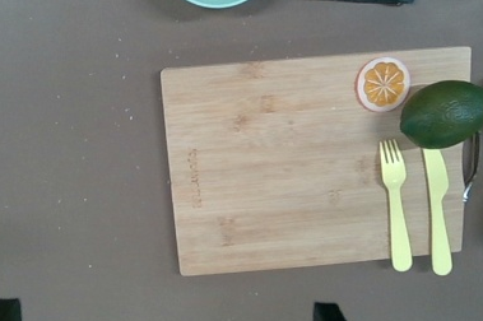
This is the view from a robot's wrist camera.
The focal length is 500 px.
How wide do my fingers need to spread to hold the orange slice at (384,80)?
About 5.6 cm, judging by the image.

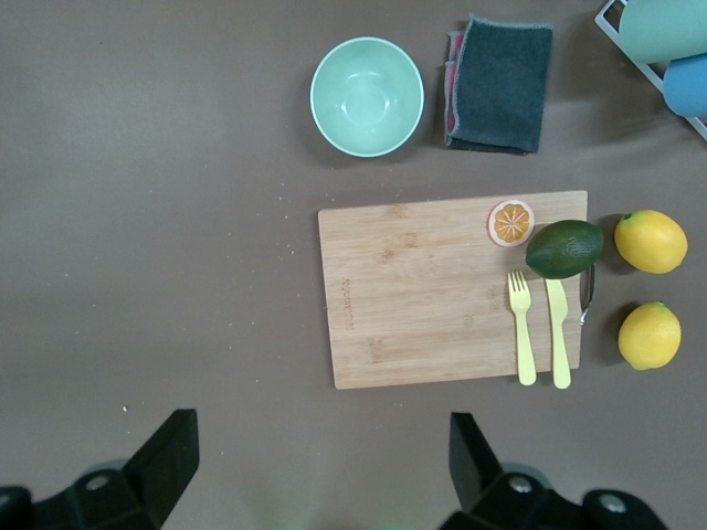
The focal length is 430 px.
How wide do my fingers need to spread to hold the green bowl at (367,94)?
About 12.0 cm, judging by the image.

